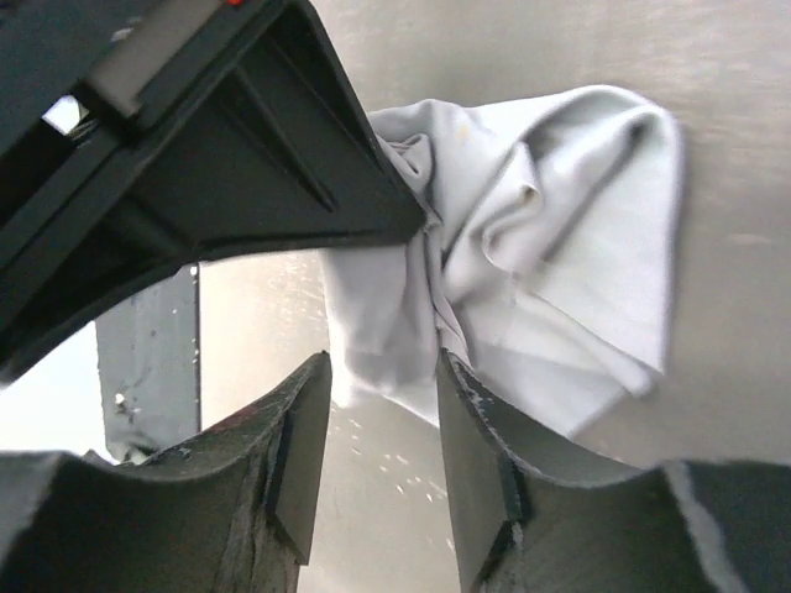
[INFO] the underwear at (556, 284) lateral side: right
